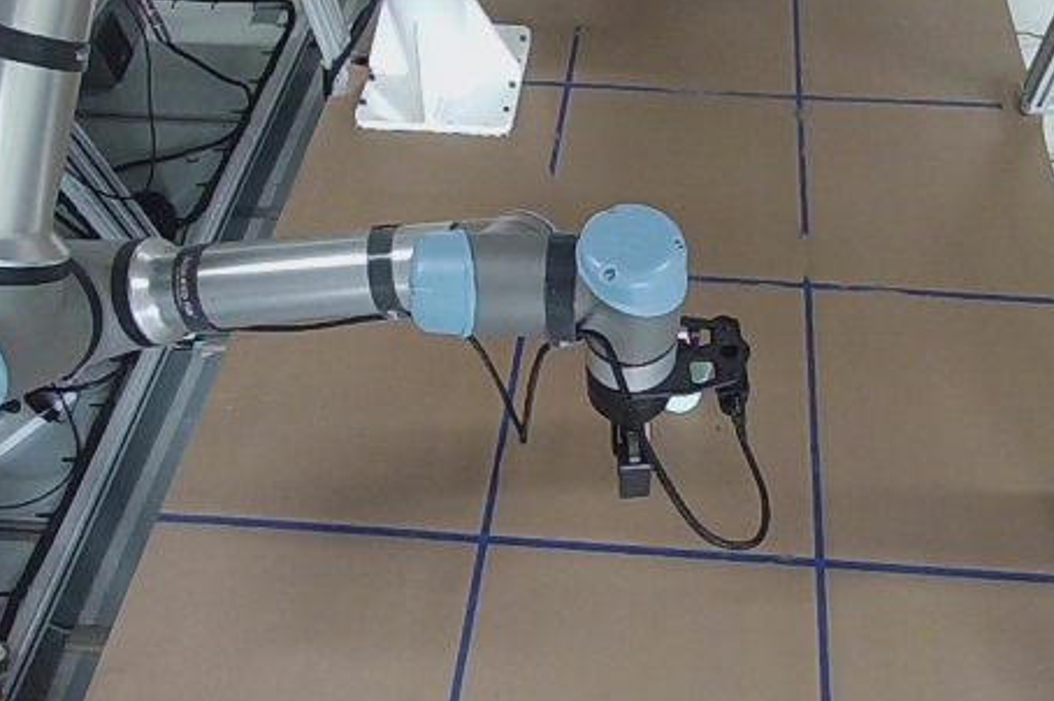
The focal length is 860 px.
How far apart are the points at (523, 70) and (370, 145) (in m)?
0.292
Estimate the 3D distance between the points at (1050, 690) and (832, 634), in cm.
23.6
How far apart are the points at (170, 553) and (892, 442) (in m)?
0.888
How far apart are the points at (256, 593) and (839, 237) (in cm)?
90.7
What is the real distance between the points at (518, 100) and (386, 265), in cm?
79.8
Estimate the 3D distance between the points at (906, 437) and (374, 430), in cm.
68.3
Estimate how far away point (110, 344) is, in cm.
71.5
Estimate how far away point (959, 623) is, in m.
0.967
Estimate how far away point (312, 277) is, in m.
0.713
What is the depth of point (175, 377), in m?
2.105
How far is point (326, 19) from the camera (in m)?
1.376
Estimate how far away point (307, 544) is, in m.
1.020
